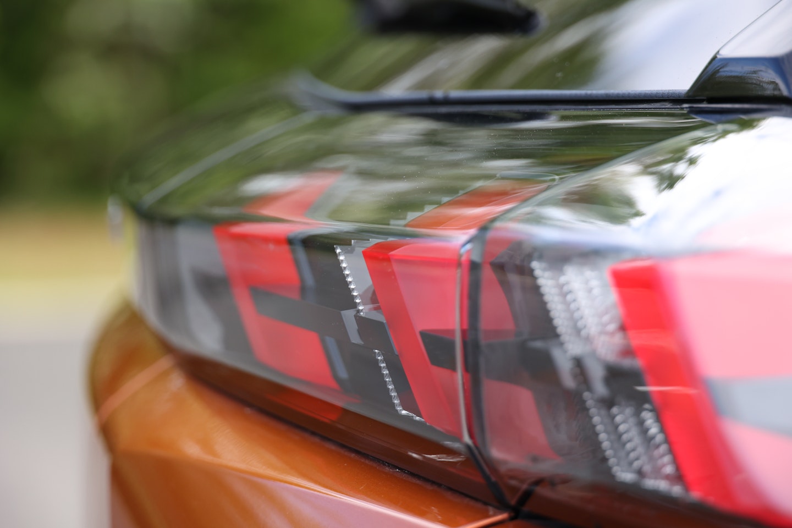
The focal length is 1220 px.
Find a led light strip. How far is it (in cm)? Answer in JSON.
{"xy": [375, 351], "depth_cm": 70.1}
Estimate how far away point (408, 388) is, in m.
0.692
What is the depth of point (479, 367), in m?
0.649
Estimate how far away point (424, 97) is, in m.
0.930
